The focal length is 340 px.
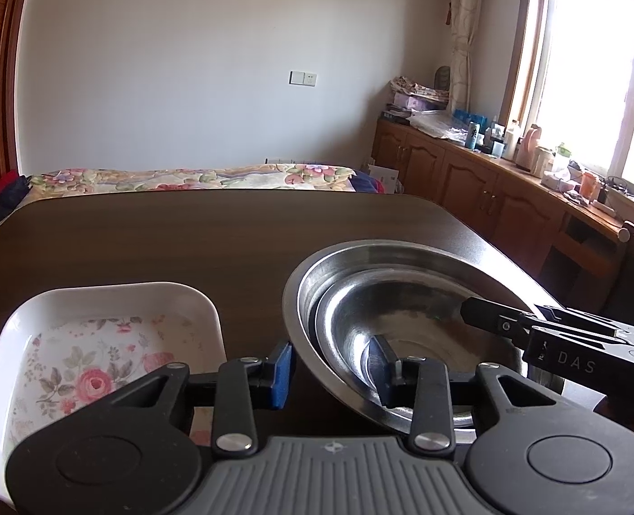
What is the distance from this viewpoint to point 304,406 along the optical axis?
18.0 cm

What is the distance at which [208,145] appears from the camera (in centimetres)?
196.2

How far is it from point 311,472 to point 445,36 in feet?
8.969

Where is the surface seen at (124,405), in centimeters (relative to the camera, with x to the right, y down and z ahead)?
(-5.1, 3.8, 7.2)

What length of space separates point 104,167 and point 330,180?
4.902 ft

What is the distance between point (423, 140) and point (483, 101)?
0.516 meters

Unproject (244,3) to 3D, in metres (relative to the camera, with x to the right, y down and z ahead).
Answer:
(-0.457, -1.518, 1.549)

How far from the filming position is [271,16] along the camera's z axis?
1.643 meters

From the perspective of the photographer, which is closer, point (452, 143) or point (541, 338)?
point (541, 338)

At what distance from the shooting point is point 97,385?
144 millimetres

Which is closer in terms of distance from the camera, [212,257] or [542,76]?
[212,257]

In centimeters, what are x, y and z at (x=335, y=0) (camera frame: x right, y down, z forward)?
(9.2, -164.8, 167.6)

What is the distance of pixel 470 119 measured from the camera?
173.6 centimetres

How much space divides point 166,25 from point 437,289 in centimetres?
210.7

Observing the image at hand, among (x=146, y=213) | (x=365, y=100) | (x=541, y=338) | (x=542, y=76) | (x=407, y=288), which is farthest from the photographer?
(x=365, y=100)

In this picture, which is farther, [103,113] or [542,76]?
[103,113]

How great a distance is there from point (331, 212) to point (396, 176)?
1739 mm

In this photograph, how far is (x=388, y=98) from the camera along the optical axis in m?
2.146

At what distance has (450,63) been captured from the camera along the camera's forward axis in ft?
6.490

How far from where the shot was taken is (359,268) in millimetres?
215

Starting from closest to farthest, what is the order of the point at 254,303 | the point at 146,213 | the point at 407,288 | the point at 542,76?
the point at 407,288 < the point at 254,303 < the point at 146,213 < the point at 542,76

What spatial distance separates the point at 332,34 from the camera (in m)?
1.809

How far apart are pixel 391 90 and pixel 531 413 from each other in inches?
95.92
